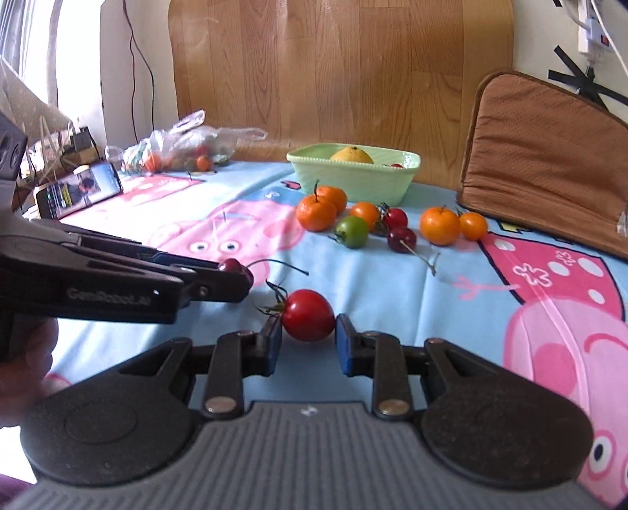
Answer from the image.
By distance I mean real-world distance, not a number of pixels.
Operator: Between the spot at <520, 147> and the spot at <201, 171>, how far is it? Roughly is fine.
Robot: 54 centimeters
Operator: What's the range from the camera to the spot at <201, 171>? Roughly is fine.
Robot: 47 centimeters
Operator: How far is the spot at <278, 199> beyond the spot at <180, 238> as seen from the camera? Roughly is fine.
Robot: 8 centimeters
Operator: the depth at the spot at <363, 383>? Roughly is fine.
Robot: 13 centimeters
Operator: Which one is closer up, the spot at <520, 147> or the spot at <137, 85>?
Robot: The spot at <520, 147>
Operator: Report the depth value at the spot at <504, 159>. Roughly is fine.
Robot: 38 centimeters
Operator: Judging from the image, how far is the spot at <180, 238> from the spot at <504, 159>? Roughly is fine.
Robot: 48 centimeters
